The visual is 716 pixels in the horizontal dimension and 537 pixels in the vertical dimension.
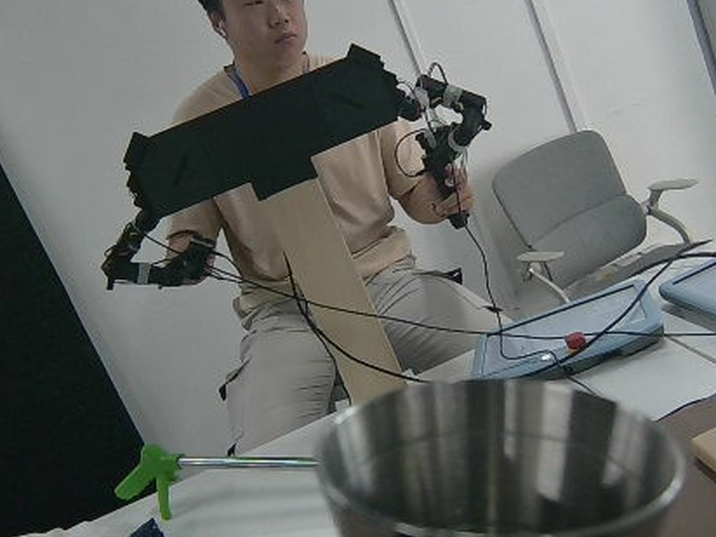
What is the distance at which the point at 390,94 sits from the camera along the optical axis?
4.131ft

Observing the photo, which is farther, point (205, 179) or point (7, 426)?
point (7, 426)

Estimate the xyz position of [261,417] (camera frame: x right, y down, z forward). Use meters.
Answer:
(-0.180, 0.282, 1.539)

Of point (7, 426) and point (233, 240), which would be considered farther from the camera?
point (7, 426)

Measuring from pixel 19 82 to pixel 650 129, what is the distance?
2.01 metres

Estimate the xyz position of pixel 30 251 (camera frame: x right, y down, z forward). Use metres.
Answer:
(-0.941, -0.050, 2.417)

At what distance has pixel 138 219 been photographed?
4.447 feet

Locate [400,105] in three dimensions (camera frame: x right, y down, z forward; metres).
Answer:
(0.068, -0.259, 1.281)

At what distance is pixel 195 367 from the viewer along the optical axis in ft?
8.52

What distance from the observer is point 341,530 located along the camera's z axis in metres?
0.29

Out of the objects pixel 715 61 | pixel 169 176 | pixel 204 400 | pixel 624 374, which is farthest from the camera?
pixel 204 400

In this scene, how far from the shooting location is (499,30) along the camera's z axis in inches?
102.59

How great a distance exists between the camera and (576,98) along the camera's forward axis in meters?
2.67

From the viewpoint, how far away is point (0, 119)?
2431mm

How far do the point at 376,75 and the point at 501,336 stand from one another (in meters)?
0.47

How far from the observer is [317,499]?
44.23 inches

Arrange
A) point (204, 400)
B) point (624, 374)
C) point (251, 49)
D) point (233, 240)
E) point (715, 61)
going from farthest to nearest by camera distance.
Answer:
point (204, 400), point (233, 240), point (251, 49), point (624, 374), point (715, 61)

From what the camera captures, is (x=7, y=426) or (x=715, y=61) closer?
(x=715, y=61)

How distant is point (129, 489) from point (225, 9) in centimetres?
84.7

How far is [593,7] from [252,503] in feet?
6.87

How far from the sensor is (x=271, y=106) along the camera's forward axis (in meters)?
1.24

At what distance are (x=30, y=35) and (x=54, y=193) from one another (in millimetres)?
455

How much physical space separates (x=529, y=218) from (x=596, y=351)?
141.6cm
